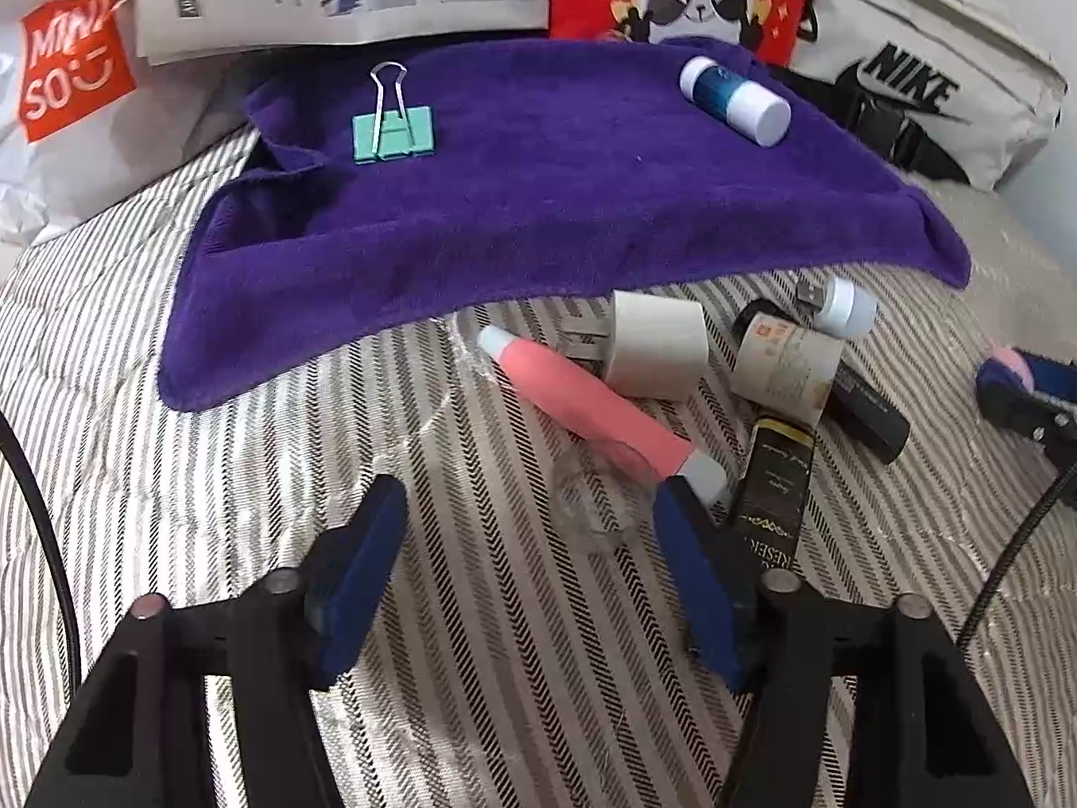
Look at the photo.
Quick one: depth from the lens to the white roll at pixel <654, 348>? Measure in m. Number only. 0.136
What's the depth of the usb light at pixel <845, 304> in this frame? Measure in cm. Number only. 16.0
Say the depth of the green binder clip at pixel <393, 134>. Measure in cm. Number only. 22.8
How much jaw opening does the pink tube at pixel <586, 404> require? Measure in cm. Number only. 1.7
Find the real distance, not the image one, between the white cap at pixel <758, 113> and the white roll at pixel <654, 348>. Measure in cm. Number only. 21.0
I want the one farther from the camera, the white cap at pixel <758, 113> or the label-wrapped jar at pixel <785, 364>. white cap
